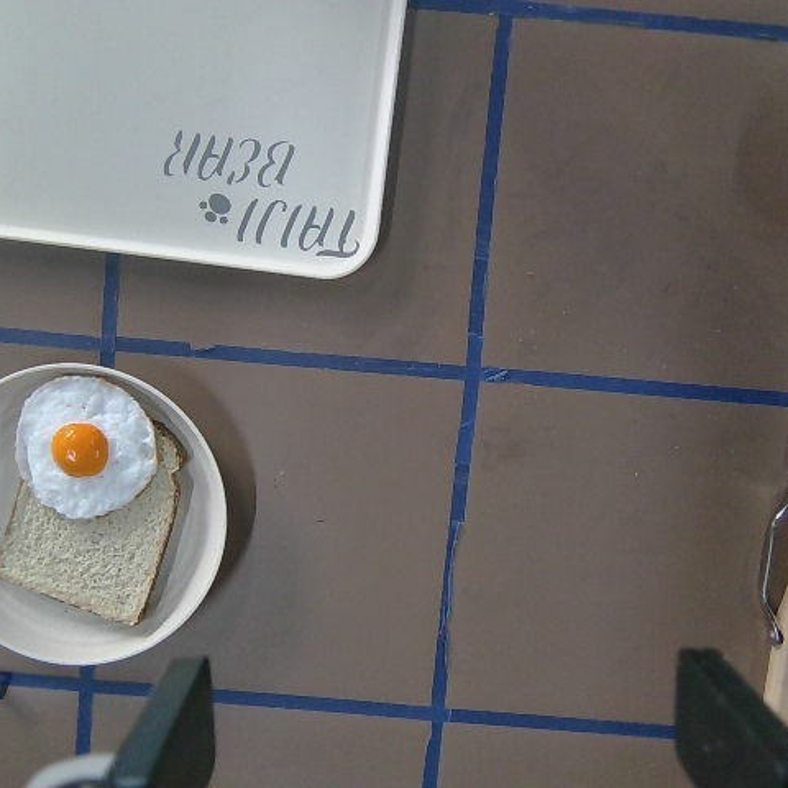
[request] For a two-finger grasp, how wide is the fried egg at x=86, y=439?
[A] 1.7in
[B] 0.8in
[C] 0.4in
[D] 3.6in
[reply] D
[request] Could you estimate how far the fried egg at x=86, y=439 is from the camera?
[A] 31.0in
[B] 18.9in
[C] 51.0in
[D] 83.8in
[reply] B
